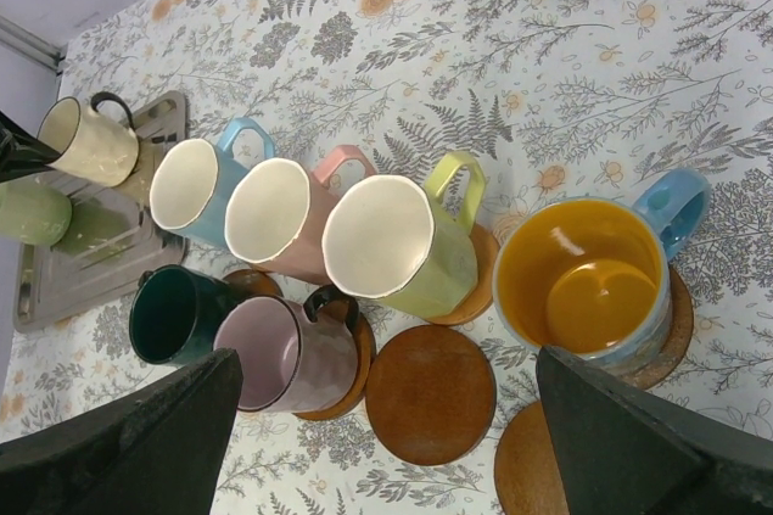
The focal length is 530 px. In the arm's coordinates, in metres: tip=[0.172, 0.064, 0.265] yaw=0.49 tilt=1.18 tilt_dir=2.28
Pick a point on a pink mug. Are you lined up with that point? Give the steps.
Pink mug: pixel (301, 390)
Spot straight below the gripper: (572, 397)
Error right in the image ≈ -0.176 m
Error up in the image ≈ 0.008 m
Image right, in the arm's axes = (cos(yaw), sin(yaw)) = (cos(0.49), sin(0.49)) = (0.882, 0.471)
Image up, in the arm's axes = (-sin(yaw), cos(yaw)) = (-0.471, 0.882)
Move = error right × image right + error up × image up = -0.176 × (0.882, 0.471) + 0.008 × (-0.471, 0.882) = (-0.159, -0.076) m
Goal = tip + move = (0.172, 0.064) + (-0.159, -0.076) = (0.013, -0.012) m
Distance to move = √((-0.159)² + (-0.076)²) = 0.176 m
Lined up (within 0.02 m)? 0.176 ≥ 0.02, so no
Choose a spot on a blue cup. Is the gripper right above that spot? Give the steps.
Blue cup: pixel (197, 177)
Spot straight below the gripper: (572, 397)
Error right in the image ≈ -0.272 m
Error up in the image ≈ 0.191 m
Image right, in the arm's axes = (cos(yaw), sin(yaw)) = (cos(0.49), sin(0.49)) = (0.882, 0.471)
Image up, in the arm's axes = (-sin(yaw), cos(yaw)) = (-0.471, 0.882)
Move = error right × image right + error up × image up = -0.272 × (0.882, 0.471) + 0.191 × (-0.471, 0.882) = (-0.330, 0.040) m
Goal = tip + move = (0.172, 0.064) + (-0.330, 0.040) = (-0.158, 0.104) m
Distance to move = √((-0.330)² + 0.040²) = 0.332 m
Lined up (within 0.02 m)? 0.332 ≥ 0.02, so no
